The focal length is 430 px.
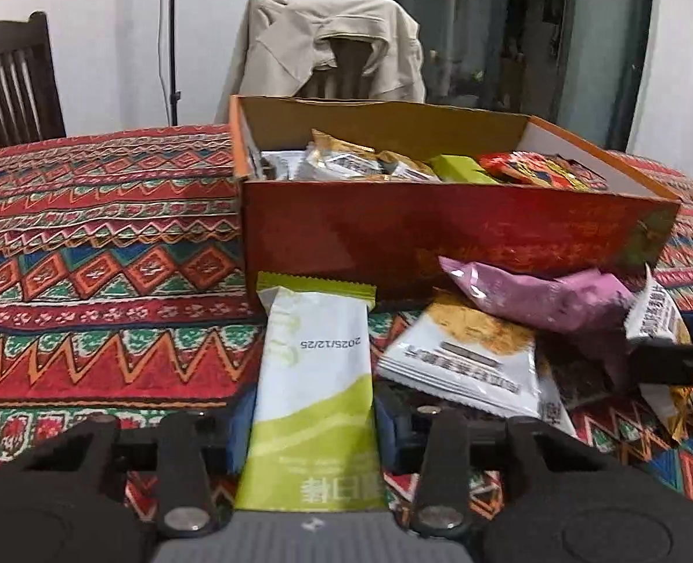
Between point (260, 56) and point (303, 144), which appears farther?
point (260, 56)

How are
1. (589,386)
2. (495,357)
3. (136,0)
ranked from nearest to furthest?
1. (495,357)
2. (589,386)
3. (136,0)

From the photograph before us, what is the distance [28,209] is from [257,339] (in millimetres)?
268

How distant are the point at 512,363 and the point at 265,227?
0.124m

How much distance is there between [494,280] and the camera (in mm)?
190

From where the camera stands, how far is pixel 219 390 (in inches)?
6.87

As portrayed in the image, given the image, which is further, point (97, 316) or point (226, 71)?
point (226, 71)

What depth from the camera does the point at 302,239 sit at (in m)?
0.204

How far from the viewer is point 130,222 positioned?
11.49 inches

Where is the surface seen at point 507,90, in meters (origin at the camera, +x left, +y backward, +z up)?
(-1.455, -3.414, 1.690)

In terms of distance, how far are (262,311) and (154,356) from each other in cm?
6.0

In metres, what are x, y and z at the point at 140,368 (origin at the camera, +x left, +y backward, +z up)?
(0.092, -0.177, -0.039)

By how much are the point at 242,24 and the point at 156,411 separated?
1.193 meters

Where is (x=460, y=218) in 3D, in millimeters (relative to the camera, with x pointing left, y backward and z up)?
(-59, -218, 32)

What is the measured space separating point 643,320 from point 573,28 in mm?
2537

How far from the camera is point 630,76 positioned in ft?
6.813

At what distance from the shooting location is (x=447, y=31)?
2.235m

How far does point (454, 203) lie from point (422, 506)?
172 millimetres

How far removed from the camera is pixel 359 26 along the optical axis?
1071 millimetres

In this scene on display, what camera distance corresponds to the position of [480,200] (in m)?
0.215

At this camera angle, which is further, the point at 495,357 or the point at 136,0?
the point at 136,0

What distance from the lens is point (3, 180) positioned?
1.169ft

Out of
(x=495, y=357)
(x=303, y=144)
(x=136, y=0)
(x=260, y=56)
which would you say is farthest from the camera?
(x=136, y=0)
